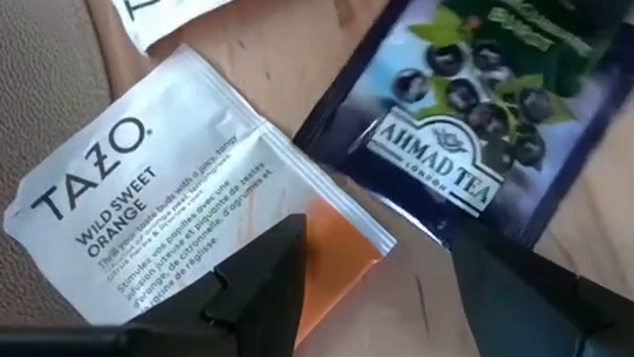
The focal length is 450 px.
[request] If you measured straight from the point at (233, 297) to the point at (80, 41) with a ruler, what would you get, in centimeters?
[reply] That's roughly 10.3 cm.
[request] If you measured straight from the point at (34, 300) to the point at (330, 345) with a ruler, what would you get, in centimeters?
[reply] That's roughly 7.9 cm.
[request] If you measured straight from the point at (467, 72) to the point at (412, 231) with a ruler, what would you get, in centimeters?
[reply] That's roughly 4.3 cm.
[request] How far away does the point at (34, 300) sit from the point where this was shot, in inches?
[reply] 4.9 in or so.
